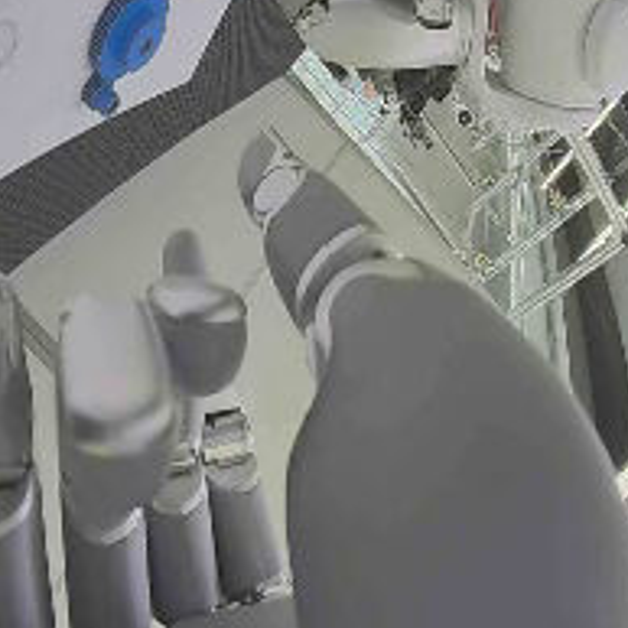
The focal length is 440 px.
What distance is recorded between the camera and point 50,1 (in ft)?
0.58

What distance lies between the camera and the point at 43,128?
0.805 feet

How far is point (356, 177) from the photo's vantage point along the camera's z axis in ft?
4.55

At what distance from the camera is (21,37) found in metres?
0.17

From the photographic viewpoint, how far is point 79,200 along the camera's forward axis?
0.38m

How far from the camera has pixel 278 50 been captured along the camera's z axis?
0.64m

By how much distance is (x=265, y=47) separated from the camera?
0.57 meters

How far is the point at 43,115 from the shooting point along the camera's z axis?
237 mm

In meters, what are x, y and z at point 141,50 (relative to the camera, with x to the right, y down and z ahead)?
(-0.112, -0.141, 0.257)

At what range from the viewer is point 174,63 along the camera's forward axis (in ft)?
1.19

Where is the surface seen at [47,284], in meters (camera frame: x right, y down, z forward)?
(-0.658, -0.064, 0.961)
